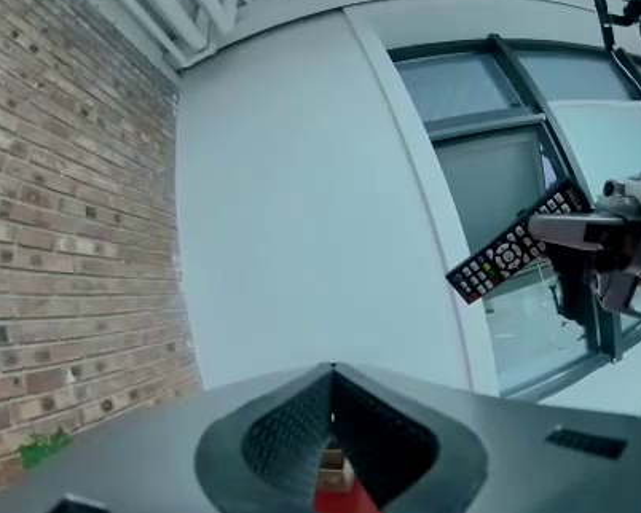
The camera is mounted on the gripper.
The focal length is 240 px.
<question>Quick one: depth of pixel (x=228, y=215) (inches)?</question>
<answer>Approximately 38.6 in</answer>
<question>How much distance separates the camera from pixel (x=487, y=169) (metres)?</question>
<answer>Approximately 1.145 m</answer>
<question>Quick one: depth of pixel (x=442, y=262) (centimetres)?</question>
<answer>Approximately 79.8 cm</answer>
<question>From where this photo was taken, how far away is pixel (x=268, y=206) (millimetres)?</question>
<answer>Approximately 948 mm</answer>
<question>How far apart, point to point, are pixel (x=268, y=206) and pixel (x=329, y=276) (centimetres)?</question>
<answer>Approximately 37.4 cm</answer>
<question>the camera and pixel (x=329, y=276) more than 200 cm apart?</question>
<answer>Nope</answer>
